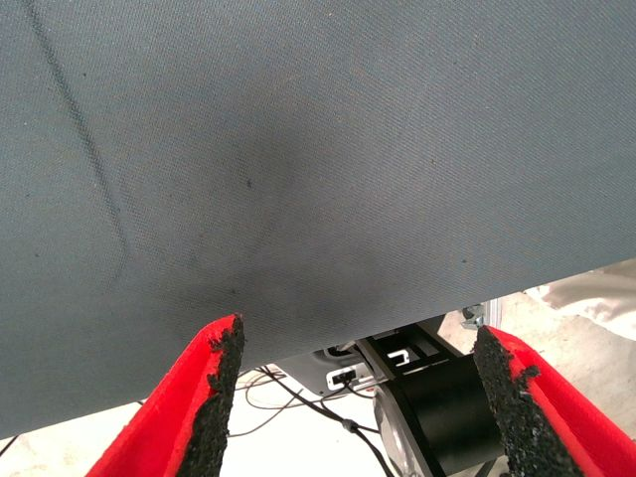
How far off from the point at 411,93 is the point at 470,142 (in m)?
0.035

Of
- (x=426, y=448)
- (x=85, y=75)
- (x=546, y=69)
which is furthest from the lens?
(x=426, y=448)

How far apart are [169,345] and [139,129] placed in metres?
0.089

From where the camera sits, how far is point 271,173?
0.478 ft

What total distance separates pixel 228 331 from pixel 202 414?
2.2 cm

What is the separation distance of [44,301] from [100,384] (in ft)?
0.144

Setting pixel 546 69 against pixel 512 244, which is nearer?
pixel 546 69

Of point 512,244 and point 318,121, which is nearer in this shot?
point 318,121

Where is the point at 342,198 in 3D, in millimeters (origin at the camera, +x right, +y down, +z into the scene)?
(7, -18, 157)

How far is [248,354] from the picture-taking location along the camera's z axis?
6.93 inches

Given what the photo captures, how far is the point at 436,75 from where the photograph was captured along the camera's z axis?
0.479ft

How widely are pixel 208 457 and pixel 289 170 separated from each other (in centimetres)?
10.2

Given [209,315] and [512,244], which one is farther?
[512,244]

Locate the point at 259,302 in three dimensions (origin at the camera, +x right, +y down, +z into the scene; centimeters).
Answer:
(-2.8, 2.6, 16.6)

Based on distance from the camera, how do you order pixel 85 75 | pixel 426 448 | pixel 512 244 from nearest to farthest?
pixel 85 75 < pixel 512 244 < pixel 426 448

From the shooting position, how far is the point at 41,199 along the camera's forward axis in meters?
0.130

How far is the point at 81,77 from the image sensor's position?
11.9 cm

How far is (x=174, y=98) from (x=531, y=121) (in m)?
0.143

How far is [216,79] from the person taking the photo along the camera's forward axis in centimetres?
12.8

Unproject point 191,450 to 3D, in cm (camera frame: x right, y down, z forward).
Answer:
(-2.3, 3.5, 6.5)

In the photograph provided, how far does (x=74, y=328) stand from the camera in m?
0.151

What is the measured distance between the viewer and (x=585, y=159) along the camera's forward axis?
0.179m

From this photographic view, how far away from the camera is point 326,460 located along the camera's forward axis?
1.488 metres
